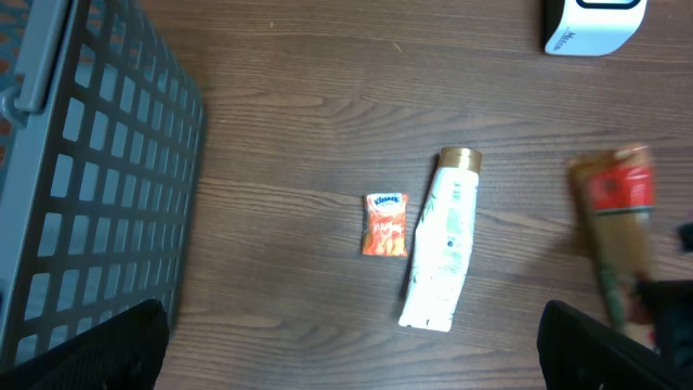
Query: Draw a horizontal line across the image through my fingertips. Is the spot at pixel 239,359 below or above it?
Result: below
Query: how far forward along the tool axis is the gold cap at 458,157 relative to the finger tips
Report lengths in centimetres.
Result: ~31.5 cm
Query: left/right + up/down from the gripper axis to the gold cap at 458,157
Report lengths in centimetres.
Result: 12.8 cm right, 6.7 cm down
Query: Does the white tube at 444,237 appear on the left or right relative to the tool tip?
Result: right
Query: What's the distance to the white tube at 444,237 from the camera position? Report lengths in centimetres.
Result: ~39.6 cm
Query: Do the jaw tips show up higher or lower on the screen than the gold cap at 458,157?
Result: lower
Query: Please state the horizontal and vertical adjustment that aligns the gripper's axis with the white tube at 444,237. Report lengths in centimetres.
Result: 10.9 cm right, 14.4 cm down
